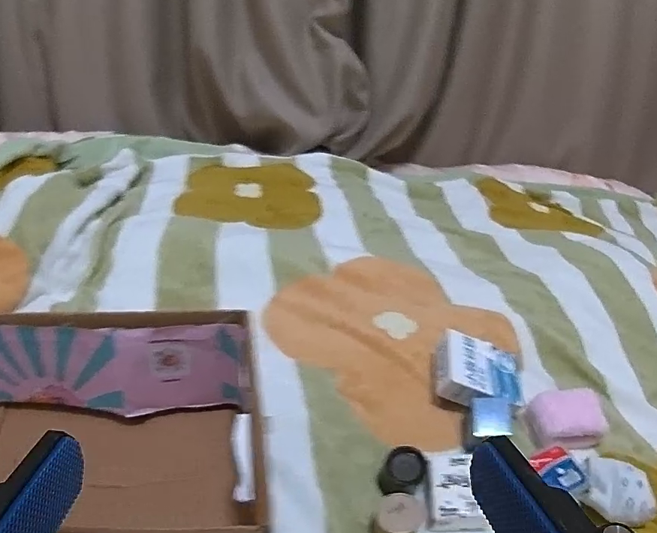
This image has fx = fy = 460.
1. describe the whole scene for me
A bed or similar surface is covered with a green and white striped blanket that has large orange and mustard flowers, with a brown curtain behind it. An open cardboard box sits on the left, and a cluster of small items, including little boxes and a pink fuzzy item, is on the right. Two blue-padded gripper fingers show at the bottom of the frame.
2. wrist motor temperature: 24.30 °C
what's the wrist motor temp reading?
The wrist motor temperature reads 24.30 °C.
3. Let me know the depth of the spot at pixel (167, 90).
99.8 cm
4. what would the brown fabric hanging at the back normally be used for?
It looks like a curtain, normally used to block light or give privacy.
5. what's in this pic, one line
A gripper's view of an open cardboard box and a group of small items on a striped, flowered blanket in front of a brown curtain.
